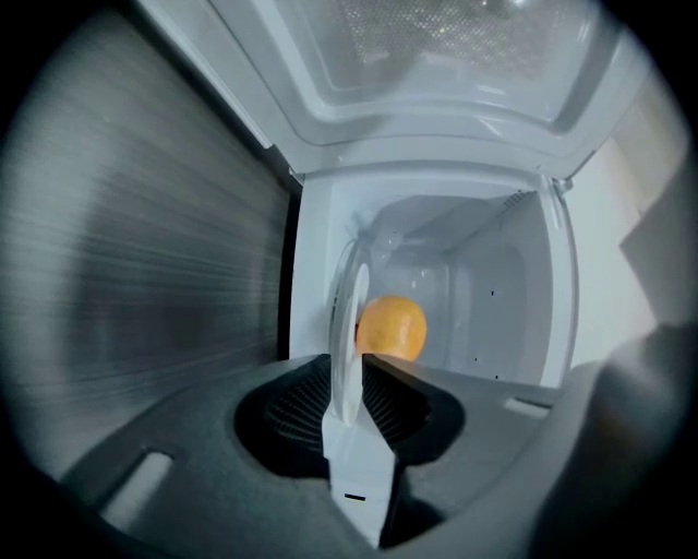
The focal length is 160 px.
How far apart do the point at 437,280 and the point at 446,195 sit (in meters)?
0.229

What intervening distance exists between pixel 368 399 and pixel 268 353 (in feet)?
0.278

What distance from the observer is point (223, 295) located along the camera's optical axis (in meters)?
0.087

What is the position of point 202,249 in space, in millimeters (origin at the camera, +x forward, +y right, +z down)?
(73, -82, -16)

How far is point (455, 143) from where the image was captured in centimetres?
7.8

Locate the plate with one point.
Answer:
(350, 316)

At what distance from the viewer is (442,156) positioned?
0.296 ft

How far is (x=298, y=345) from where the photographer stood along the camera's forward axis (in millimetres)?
120

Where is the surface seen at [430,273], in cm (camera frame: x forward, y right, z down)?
(33.3, 17.4, -0.8)

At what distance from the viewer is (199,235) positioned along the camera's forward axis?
0.232 ft

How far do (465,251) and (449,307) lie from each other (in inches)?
4.75

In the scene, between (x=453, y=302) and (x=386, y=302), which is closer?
(x=386, y=302)

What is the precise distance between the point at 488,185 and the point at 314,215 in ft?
0.469

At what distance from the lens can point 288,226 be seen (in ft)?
0.479

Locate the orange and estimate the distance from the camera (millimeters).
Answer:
[394, 325], 122 millimeters

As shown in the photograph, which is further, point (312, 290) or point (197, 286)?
point (312, 290)

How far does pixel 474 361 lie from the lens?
21.3 centimetres

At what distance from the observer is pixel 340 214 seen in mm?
145

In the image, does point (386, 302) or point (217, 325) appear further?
point (386, 302)
